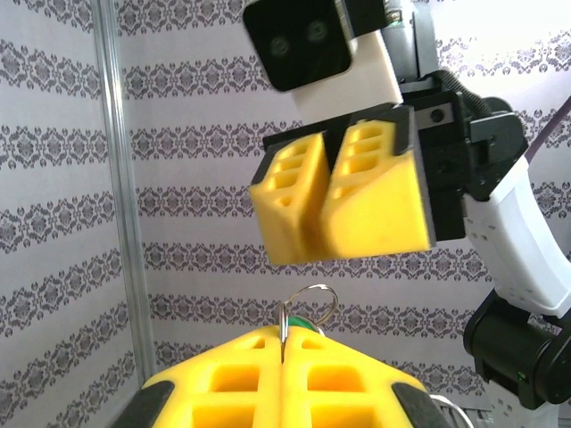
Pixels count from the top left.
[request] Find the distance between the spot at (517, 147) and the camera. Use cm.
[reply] I'd estimate 24.8 centimeters.
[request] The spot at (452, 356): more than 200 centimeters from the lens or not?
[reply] No.
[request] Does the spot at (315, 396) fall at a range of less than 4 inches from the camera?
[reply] Yes.
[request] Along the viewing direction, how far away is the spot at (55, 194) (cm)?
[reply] The spot at (55, 194) sits about 66.1 centimeters away.
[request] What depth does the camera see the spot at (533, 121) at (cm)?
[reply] Roughly 64.4 centimeters.
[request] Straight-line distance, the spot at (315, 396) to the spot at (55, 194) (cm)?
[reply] Close to 74.2 centimeters.
